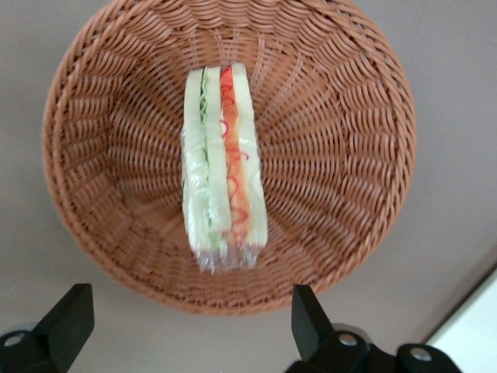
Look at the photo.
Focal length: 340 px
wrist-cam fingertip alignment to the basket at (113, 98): 3.1 in to the left, 4.0 in up
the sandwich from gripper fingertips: 3.3 in
